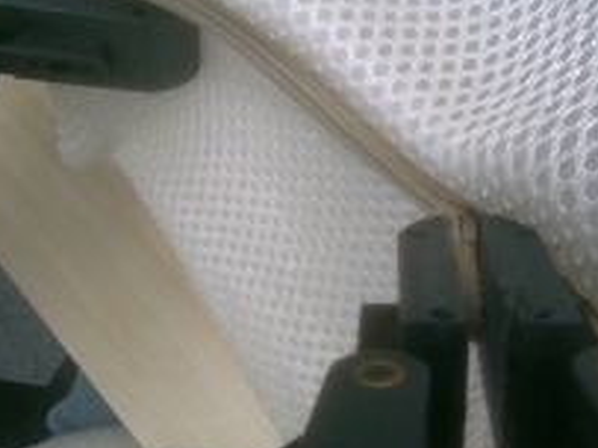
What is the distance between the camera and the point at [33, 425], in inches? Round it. 18
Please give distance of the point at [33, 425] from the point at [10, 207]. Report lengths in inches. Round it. 10
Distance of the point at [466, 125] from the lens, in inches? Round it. 4
